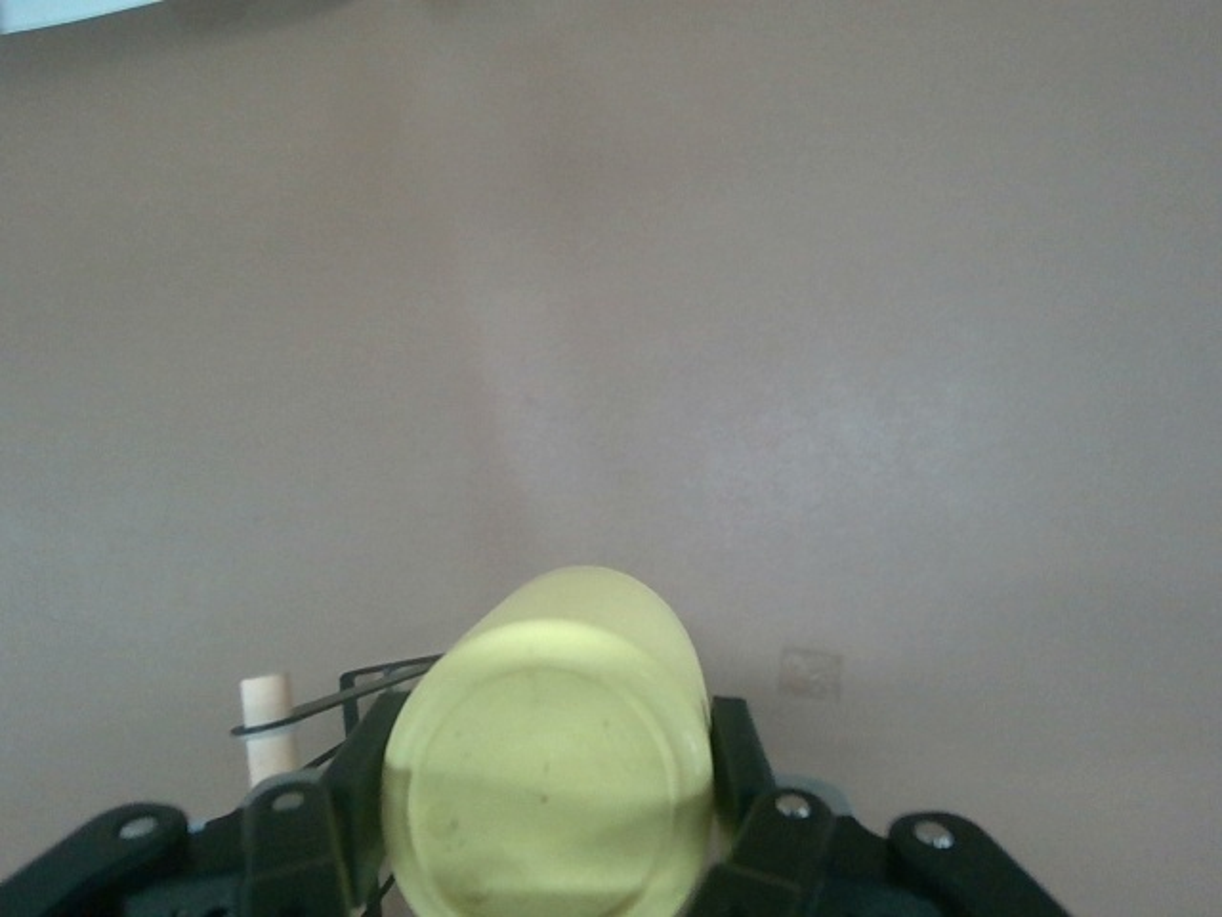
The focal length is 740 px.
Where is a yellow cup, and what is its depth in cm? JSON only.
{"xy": [548, 772], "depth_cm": 12.5}
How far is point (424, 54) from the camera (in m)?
0.446
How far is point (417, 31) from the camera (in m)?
0.449
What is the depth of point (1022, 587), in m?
0.352
